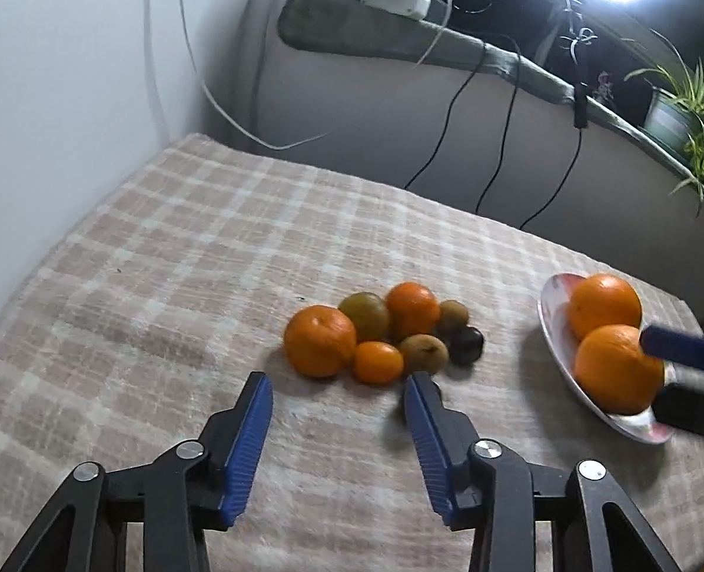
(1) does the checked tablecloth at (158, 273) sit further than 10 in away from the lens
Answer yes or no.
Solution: no
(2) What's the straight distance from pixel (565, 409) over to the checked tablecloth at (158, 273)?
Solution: 12 in
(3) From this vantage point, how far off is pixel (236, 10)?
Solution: 14 in
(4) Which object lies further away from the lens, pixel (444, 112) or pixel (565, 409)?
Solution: pixel (444, 112)
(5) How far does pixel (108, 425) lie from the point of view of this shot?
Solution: 5 in
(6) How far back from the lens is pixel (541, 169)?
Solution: 19 in
